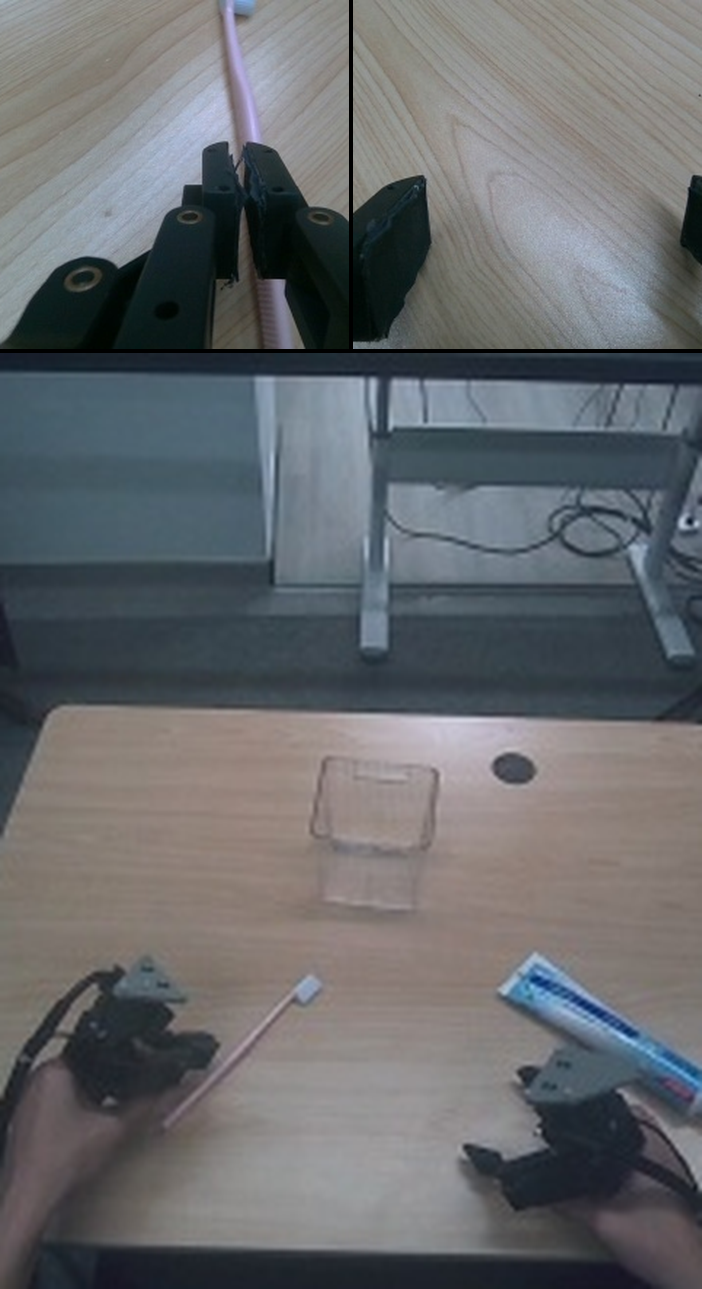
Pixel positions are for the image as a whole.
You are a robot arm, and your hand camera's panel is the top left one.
How much more remote from the camera is pixel (252, 42) than pixel (252, 329)?
My estimate is 1.7 inches.
Is it pixel (98, 210) or pixel (62, 22) that's closer to the camera?
Pixel (98, 210) is closer to the camera.
Is the camera more than 9 inches away from pixel (6, 92)? True or false?
false
How far away does pixel (41, 108) sit from the point where this was shot?
5.4 inches or so.
